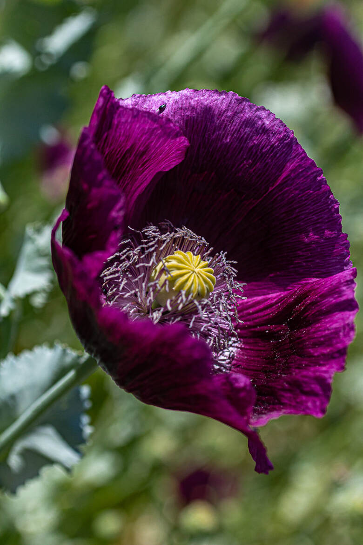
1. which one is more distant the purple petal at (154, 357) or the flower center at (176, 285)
flower center
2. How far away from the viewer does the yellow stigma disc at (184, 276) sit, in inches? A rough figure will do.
9
